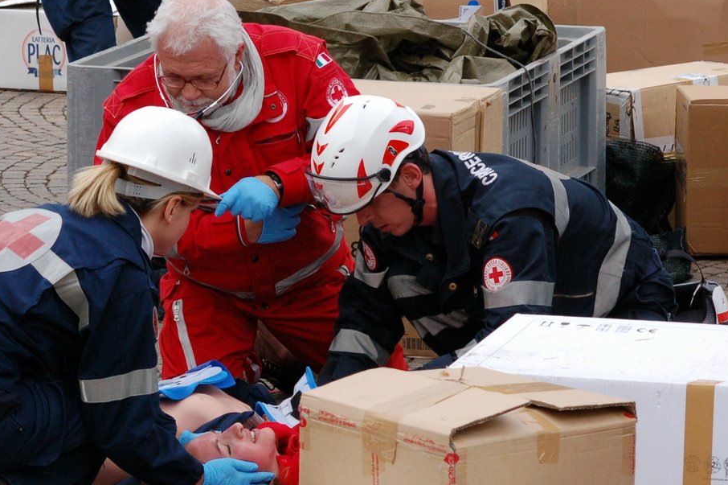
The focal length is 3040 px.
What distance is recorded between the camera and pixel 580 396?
5962mm

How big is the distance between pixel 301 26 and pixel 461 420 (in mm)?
6288

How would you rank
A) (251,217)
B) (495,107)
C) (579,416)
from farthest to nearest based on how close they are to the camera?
(495,107)
(251,217)
(579,416)

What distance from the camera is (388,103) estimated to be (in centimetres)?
804

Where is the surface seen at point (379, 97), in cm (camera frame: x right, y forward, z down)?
(4, 826, -39)

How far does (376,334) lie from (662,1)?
6204mm

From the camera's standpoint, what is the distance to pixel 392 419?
5.70 meters

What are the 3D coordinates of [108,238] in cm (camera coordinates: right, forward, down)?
(-60, 716, -1)

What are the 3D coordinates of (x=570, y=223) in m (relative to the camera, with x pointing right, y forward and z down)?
(0.57, 8.35, -0.05)

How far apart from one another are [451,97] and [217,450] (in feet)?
7.56

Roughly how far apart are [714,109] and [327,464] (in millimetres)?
6695

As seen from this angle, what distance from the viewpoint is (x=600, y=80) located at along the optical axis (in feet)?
41.2

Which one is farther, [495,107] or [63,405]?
[495,107]

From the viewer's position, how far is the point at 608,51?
49.6 feet

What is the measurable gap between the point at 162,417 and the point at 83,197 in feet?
2.07

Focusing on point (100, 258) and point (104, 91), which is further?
point (104, 91)

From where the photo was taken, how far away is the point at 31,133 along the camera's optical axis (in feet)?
54.0

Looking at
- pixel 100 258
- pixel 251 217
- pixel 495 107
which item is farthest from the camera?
pixel 495 107

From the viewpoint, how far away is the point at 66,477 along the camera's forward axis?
314 inches

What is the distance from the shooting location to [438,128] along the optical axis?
31.6 feet

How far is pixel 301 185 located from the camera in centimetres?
896

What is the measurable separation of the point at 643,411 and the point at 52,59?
39.3 feet

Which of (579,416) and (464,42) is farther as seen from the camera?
(464,42)
